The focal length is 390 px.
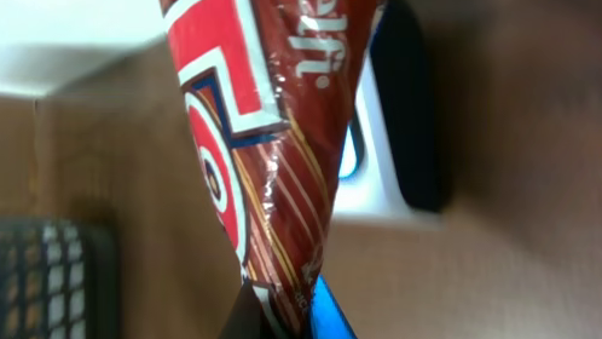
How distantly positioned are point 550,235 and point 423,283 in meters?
0.065

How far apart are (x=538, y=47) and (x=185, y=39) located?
6.36 inches

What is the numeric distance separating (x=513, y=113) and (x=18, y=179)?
83.3cm

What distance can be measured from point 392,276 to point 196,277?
20.5cm

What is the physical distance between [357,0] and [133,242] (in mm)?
453

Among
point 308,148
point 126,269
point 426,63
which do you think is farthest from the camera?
point 126,269

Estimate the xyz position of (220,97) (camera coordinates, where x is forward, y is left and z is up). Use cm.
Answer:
(7.7, 1.6, 1.4)

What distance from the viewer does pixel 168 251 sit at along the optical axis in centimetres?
39.7

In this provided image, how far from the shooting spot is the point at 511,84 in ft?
0.602

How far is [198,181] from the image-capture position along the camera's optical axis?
359 millimetres

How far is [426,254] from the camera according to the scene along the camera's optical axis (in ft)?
0.695

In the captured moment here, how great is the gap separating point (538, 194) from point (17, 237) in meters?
0.477

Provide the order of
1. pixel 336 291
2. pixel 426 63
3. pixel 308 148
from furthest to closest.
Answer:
pixel 336 291
pixel 426 63
pixel 308 148

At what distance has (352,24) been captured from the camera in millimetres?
69

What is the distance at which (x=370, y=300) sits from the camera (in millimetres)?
235

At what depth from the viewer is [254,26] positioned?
0.070 metres

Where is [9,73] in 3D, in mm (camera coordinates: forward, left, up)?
(555, 440, 145)

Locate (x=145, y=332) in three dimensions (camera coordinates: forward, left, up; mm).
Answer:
(432, 174, -182)

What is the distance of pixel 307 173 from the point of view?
0.235ft

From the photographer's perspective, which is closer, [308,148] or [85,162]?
[308,148]

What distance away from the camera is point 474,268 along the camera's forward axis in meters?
0.196

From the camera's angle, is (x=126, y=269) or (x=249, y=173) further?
(x=126, y=269)
